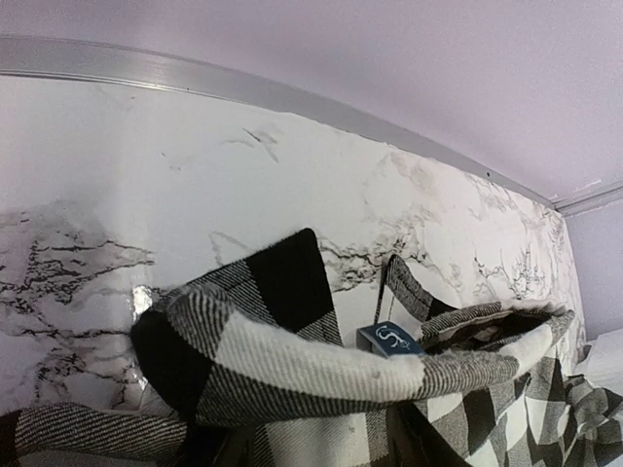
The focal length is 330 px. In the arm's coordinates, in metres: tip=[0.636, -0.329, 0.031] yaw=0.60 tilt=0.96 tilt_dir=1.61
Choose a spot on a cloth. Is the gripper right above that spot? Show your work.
Cloth: at (238, 349)
Spot straight below the gripper: (320, 410)
Gap right in the image ~ -0.031 m
Gap up in the image ~ 0.019 m
Image right, in the arm's axes = (cos(yaw), sin(yaw)) = (cos(0.60), sin(0.60)) = (0.825, 0.565)
Image up, in the arm's axes = (-sin(yaw), cos(yaw)) = (-0.565, 0.825)
Move = gap right * image right + gap up * image up = -0.031 * (0.825, 0.565) + 0.019 * (-0.565, 0.825) = (-0.036, -0.002) m
Target = tip + move = (0.636, -0.329) + (-0.036, -0.002) = (0.600, -0.331) m
Length of the move = sqrt((-0.036)**2 + (-0.002)**2) = 0.036 m
Lined up (within 0.02 m)? 0.036 >= 0.02, so no
